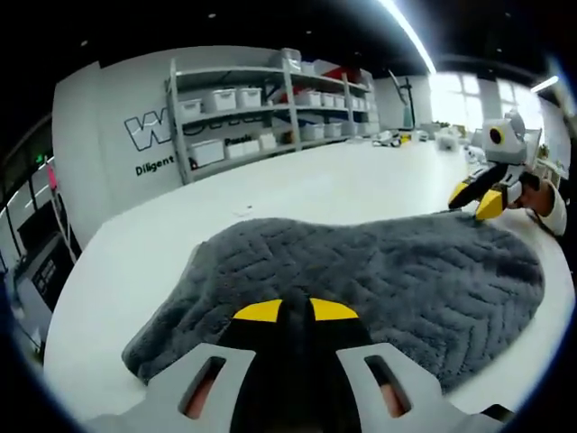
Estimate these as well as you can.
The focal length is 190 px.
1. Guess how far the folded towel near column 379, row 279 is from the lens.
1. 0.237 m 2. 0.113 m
2. 0.113 m
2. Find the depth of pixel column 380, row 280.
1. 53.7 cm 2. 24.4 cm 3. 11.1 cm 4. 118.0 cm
3. 11.1 cm
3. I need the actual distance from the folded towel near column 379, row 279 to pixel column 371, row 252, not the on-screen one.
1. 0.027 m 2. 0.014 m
1. 0.027 m
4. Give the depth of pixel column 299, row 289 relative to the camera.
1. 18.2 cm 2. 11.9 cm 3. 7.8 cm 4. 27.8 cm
2. 11.9 cm
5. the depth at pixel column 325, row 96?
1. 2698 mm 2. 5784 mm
1. 2698 mm
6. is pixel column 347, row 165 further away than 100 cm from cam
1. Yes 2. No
2. No
